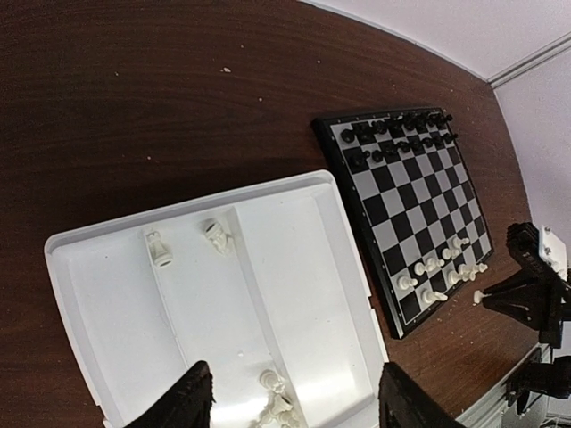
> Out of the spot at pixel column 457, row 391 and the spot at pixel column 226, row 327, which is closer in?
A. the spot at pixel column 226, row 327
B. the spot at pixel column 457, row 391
A
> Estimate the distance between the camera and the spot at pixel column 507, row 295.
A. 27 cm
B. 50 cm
A
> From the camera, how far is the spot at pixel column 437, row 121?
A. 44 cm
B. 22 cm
A
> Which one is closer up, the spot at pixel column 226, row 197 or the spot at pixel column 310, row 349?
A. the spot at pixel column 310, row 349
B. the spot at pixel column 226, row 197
B
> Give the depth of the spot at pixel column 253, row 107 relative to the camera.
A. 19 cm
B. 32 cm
B
